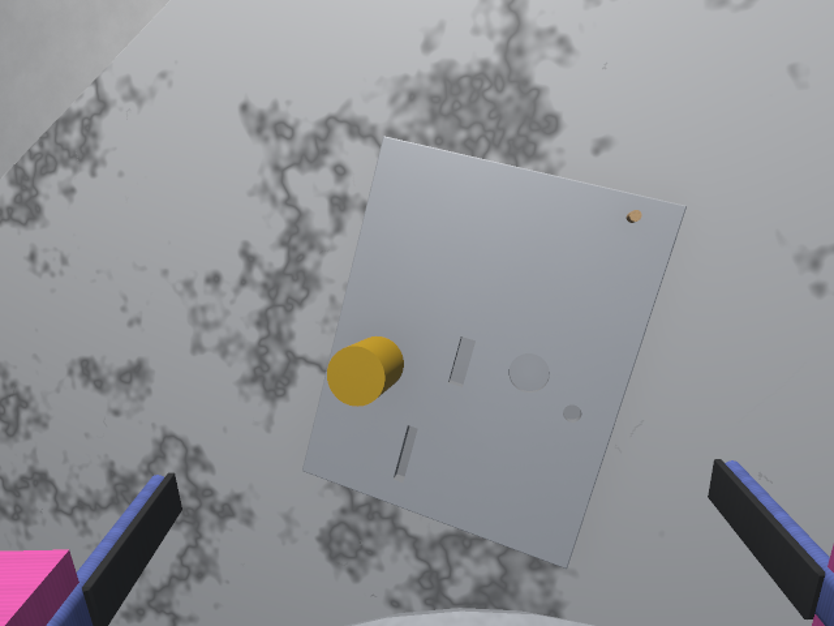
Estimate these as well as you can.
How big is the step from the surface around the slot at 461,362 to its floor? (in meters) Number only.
0.005
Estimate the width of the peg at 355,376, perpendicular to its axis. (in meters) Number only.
0.024
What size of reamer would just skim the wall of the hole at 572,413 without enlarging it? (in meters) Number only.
0.007
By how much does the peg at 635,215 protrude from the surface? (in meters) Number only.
0.008
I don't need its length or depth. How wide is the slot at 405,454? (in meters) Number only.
0.005
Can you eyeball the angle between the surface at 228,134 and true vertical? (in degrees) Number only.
90
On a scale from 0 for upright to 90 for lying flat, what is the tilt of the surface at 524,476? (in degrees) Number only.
90
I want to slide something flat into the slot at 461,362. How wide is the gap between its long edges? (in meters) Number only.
0.007
